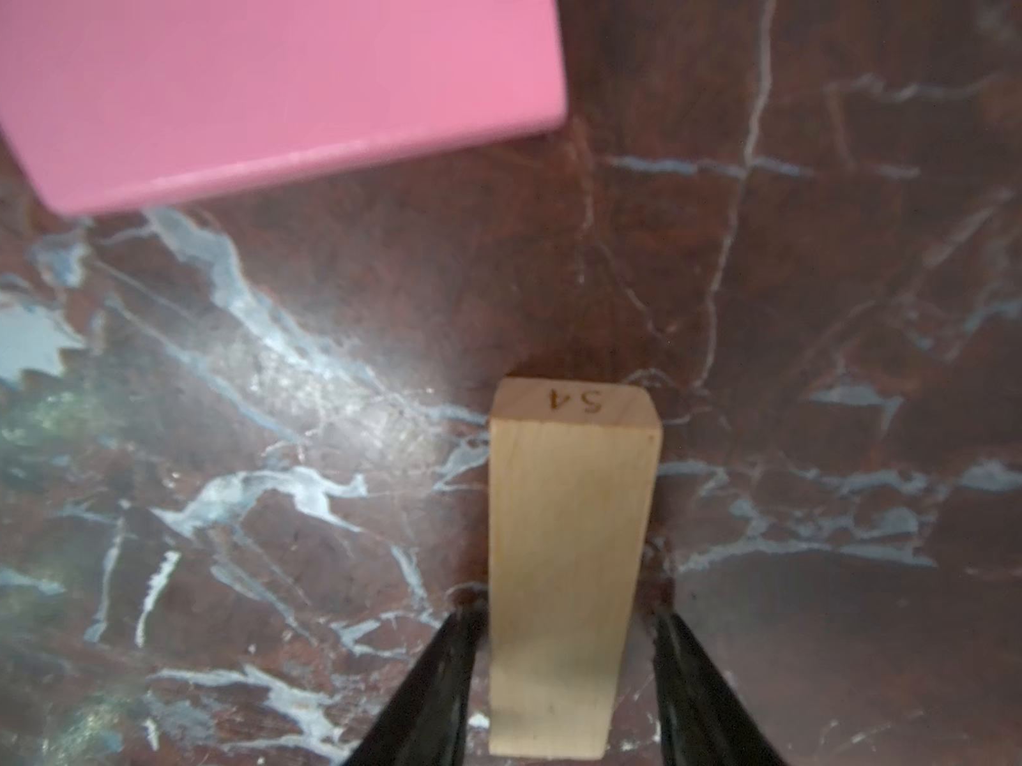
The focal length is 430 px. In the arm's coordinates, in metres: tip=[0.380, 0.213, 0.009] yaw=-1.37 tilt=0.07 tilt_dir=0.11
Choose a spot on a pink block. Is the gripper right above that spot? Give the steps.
Pink block: pixel (154, 102)
Where the gripper would land: (564, 628)
Error right in the picture ≈ -0.044 m
Error up in the picture ≈ 0.092 m
Picture right, in the arm's axes = (cos(yaw), sin(yaw)) = (cos(-1.37), sin(-1.37)) = (0.199, -0.980)
Picture up, in the arm's axes = (-sin(yaw), cos(yaw)) = (0.980, 0.199)
Move = error right · picture right + error up · picture up = -0.044 · (0.199, -0.980) + 0.092 · (0.980, 0.199) = (0.081, 0.061) m
Goal = tip + move = (0.380, 0.213) + (0.081, 0.061) = (0.461, 0.274) m
Length of the move = √(0.081² + 0.061²) = 0.101 m
Lined up (within 0.02 m)? 0.101 ≥ 0.02, so no
